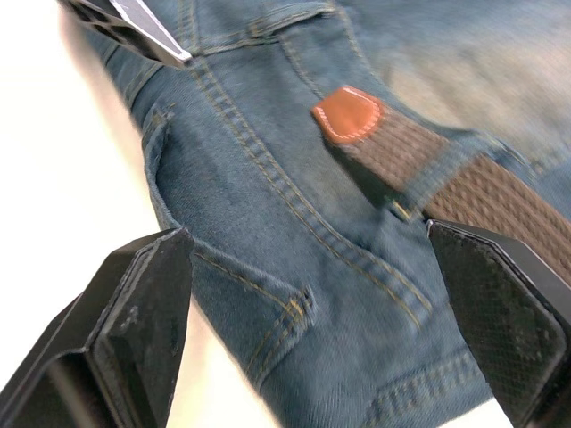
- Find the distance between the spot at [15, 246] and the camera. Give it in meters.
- About 0.21 meters.
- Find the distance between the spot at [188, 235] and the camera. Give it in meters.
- About 0.10 meters.
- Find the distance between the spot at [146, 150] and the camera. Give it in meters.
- About 0.20 meters.
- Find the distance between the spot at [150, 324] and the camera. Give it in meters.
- About 0.07 meters.
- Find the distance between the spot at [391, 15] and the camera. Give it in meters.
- About 0.23 meters.
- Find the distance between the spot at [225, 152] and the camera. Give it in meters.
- About 0.19 meters.
